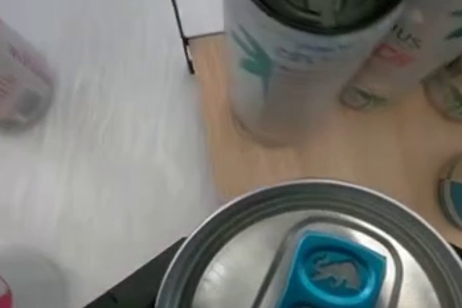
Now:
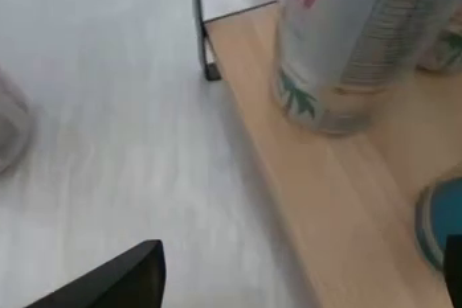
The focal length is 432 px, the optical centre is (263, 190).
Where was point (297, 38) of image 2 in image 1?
[231, 92]
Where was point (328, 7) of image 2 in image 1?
[240, 92]
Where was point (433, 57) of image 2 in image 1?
[351, 99]
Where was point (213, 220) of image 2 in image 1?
[178, 184]
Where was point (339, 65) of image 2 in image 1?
[255, 117]
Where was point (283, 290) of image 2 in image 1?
hidden
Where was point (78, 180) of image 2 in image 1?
[82, 137]
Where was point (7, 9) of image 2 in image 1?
out of view
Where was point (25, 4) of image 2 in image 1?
out of view
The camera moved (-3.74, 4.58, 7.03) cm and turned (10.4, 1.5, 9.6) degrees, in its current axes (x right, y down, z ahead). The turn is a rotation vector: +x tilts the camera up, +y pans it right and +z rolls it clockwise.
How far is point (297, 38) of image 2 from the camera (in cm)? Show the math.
Match in image 1: (231, 92)
Lens distortion: small
With the camera's turn undone = (231, 92) rotated by (-10.4, -1.5, -9.6) degrees = (211, 179)
Parallax in y = 179 - 38 = 141 px
Pixels from centre = 179 - 190 = -11 px
Depth = (focal length × move down - pixels from centre × move ahead) / parallax = (432 × 4.58 - (-11) × 7.03) / 141 = (1978.56 - (-77.33)) / 141 = 2055.89 / 141 = 14.6 cm
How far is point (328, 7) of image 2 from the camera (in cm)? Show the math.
Match in image 1: (240, 92)
Lens distortion: small
With the camera's turn undone = (240, 92) rotated by (-10.4, -1.5, -9.6) degrees = (220, 178)
Parallax in y = 178 - 7 = 171 px
Pixels from centre = 178 - 190 = -12 px
Depth = (focal length × move down - pixels from centre × move ahead) / parallax = (432 × 4.58 - (-12) × 7.03) / 171 = (1978.56 - (-84.36)) / 171 = 2062.92 / 171 = 12.1 cm
